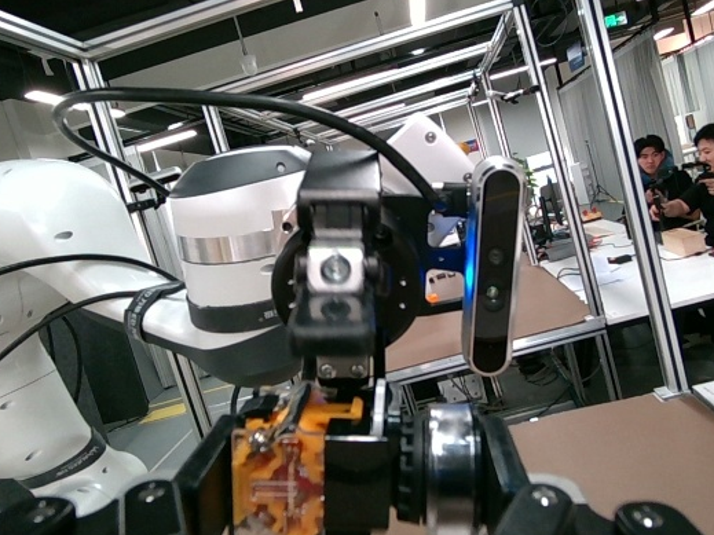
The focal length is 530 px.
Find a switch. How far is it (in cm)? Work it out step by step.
Position in the image: (295, 472)
Opposite edges: (232, 452), (324, 481)
Size in pixels = √((324 − 232)² + (481 − 452)²) = 96 px
Physical size ≈ 2.4 cm
Depth = focal length × physical size ÷ size in pixels = 530 × 2.4 ÷ 96 = 13.2 cm
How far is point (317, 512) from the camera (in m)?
0.131
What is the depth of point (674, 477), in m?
0.977
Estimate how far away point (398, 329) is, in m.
0.185
